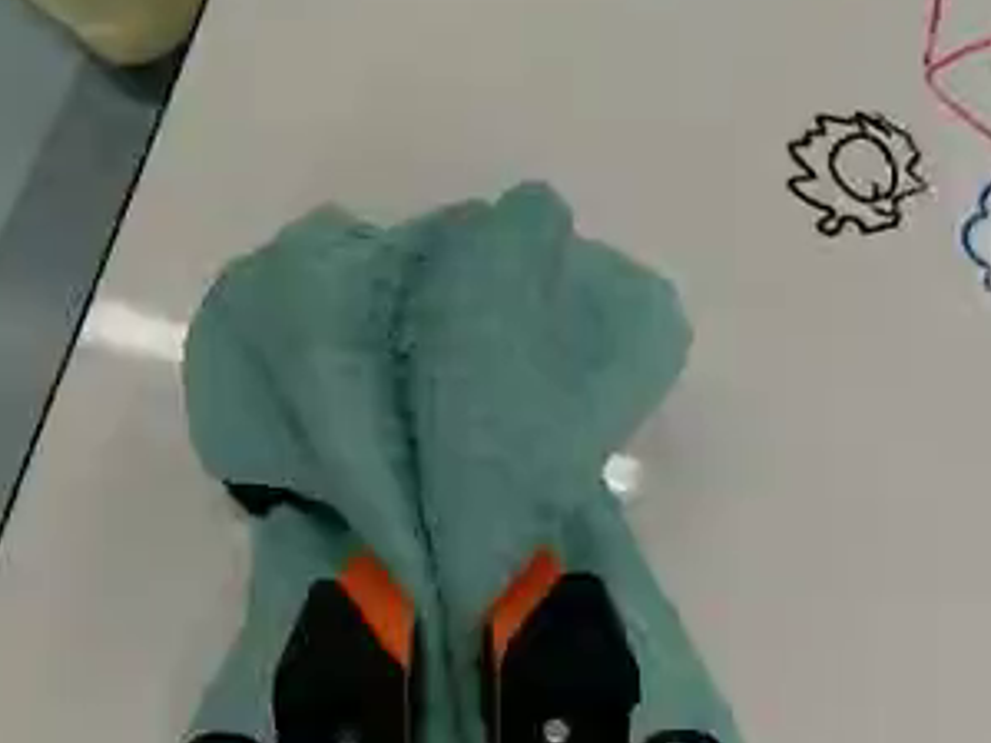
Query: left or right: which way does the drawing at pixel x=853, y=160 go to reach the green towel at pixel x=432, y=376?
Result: left
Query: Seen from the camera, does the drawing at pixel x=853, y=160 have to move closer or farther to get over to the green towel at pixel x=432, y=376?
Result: closer
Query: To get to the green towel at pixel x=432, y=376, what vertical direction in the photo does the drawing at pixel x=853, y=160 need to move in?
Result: down
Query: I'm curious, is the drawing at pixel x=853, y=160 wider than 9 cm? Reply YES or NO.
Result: NO
